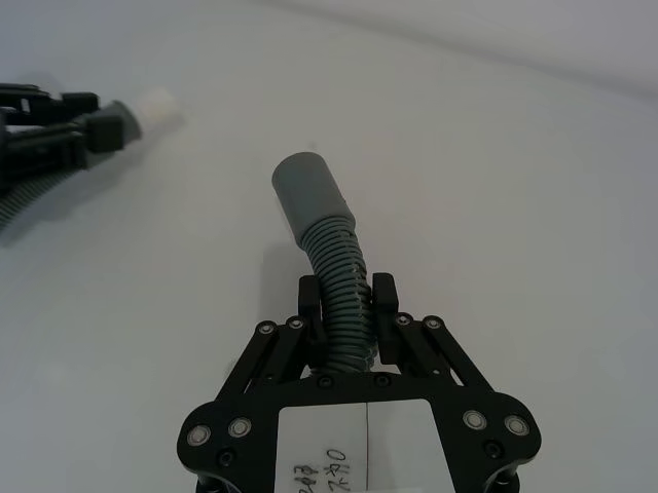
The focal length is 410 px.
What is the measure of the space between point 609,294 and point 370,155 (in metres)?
0.153

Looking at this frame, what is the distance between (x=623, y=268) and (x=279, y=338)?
0.197m

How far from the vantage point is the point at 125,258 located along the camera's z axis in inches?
8.48

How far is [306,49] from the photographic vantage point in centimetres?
31.7

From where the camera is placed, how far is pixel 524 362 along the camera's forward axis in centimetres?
19.0

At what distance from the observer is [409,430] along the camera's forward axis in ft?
0.331

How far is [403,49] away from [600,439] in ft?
0.935

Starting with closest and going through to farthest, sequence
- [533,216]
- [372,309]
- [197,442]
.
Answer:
[197,442]
[372,309]
[533,216]

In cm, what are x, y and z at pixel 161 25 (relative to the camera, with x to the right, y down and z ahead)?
(-13.6, -17.8, 32.2)

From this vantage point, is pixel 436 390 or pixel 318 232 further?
pixel 318 232

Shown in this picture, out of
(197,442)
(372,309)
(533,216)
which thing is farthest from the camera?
(533,216)

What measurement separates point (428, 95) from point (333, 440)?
251 millimetres

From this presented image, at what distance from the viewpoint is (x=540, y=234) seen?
22.7 centimetres

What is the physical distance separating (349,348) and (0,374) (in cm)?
16.3

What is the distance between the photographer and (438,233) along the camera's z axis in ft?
0.738

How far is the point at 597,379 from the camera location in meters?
0.189

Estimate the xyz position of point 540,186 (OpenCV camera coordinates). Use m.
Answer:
(0.127, -0.036, 0.244)

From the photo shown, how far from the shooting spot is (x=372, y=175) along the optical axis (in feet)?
0.804

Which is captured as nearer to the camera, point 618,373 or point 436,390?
point 436,390

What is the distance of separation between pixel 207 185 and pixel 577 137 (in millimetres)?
240

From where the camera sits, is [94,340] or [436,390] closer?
[436,390]

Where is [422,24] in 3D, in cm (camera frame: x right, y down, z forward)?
(7.6, -18.6, 33.5)

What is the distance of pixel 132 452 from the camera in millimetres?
171
